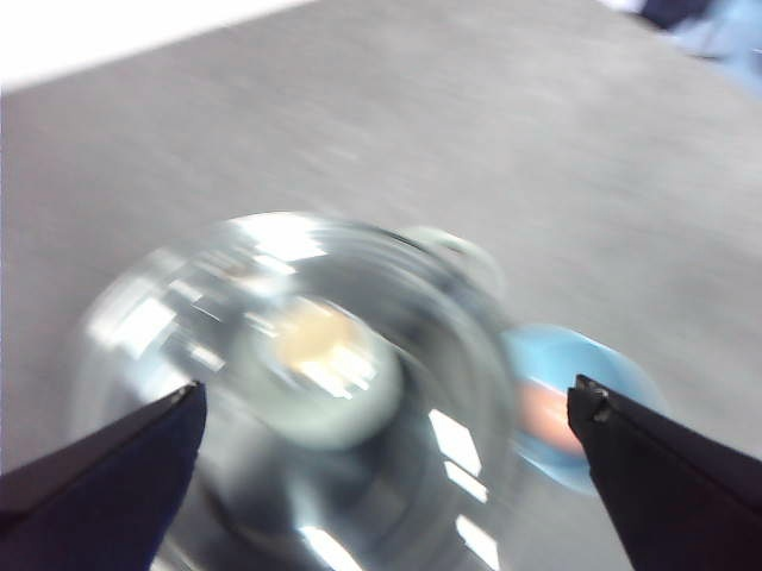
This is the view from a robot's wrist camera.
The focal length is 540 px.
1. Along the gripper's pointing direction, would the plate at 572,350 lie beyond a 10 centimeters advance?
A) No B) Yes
B
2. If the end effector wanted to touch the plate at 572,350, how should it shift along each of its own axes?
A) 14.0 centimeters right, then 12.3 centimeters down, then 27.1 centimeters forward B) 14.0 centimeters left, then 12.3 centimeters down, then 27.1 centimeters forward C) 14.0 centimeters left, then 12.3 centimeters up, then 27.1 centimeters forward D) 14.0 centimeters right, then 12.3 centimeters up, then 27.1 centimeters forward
A
